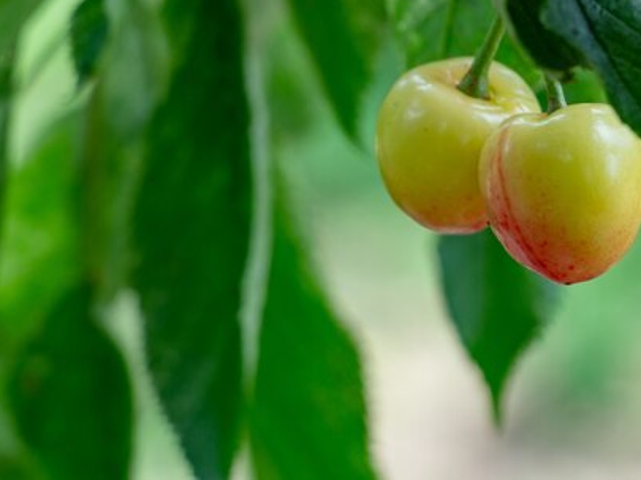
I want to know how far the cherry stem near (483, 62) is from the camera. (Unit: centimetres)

roughly 31.1 centimetres

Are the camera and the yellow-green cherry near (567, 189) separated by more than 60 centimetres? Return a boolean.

false

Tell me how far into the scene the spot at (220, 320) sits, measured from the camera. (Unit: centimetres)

roughly 41.6 centimetres

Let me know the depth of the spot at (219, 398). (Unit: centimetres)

roughly 41.2 centimetres

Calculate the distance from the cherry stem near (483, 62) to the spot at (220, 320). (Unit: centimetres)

roughly 11.8 centimetres

